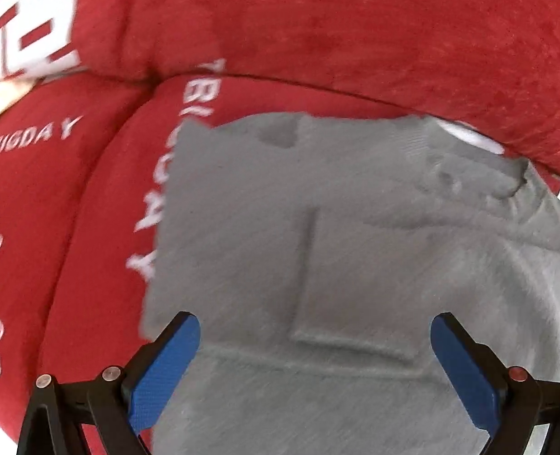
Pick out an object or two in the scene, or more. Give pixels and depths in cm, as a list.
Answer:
- red sofa cover [403,15]: 12.7 cm
- small grey garment [358,269]: 16.7 cm

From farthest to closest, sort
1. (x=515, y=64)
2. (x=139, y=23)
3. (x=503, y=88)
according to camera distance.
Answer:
(x=139, y=23)
(x=503, y=88)
(x=515, y=64)

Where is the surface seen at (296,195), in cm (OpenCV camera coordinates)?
(1.1, -2.0, 17.9)

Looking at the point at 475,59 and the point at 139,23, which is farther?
the point at 139,23

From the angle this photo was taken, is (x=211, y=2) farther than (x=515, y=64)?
Yes

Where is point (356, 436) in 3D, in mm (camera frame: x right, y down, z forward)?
(42, 128, 132)

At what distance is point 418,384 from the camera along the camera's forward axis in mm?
141

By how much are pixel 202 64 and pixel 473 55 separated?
0.757 feet

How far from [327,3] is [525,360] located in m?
0.302

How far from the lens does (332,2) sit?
0.135 m

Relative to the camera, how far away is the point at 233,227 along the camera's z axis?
0.548ft

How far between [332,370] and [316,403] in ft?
0.076

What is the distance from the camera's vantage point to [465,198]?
0.620ft

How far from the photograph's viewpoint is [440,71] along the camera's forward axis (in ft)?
0.515

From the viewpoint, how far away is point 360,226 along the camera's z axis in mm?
176

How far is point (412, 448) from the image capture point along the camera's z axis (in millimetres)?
125

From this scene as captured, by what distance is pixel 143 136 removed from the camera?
0.765 ft

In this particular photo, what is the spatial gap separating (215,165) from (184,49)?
0.435 feet
